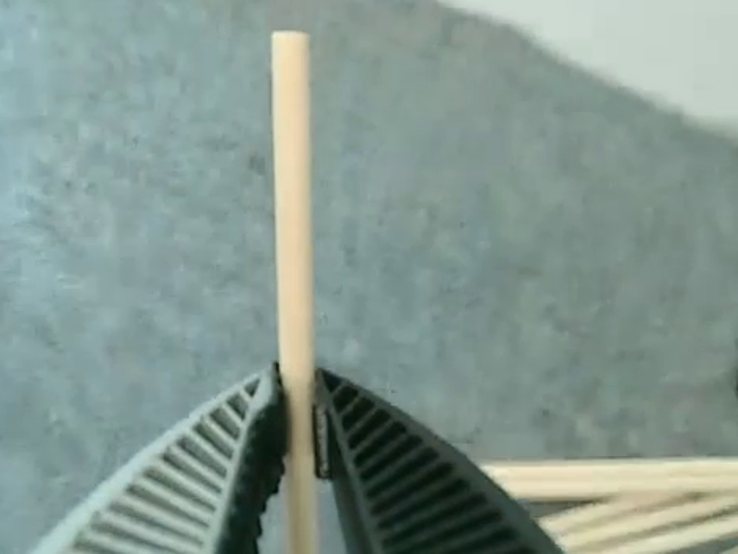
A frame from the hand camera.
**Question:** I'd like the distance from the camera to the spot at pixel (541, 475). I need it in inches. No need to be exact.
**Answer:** The depth is 9 in.

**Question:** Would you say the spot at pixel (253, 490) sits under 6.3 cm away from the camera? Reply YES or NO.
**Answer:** NO

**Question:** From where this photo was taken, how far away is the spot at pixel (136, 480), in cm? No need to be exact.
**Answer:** Roughly 10 cm.

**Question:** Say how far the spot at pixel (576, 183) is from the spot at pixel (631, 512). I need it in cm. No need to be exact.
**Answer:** Roughly 14 cm in a straight line.

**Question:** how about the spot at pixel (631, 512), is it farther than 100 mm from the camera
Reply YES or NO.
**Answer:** YES

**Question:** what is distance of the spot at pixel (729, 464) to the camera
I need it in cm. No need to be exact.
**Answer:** Around 24 cm.

